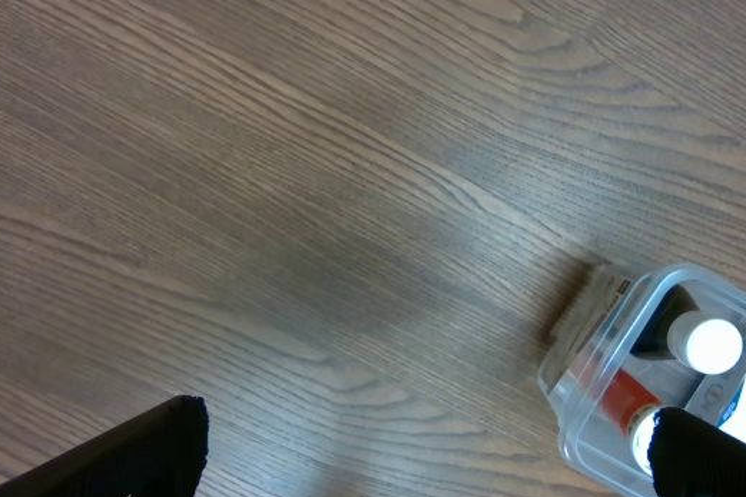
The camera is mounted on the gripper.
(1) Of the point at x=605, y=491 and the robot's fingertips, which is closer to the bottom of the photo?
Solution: the point at x=605, y=491
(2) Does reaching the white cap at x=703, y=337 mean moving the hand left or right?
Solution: right
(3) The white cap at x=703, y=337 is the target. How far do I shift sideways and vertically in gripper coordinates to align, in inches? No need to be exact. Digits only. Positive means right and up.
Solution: [6, -3]
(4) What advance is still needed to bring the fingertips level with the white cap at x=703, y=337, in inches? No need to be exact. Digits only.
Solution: 5
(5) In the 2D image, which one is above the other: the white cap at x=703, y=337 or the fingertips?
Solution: the white cap at x=703, y=337
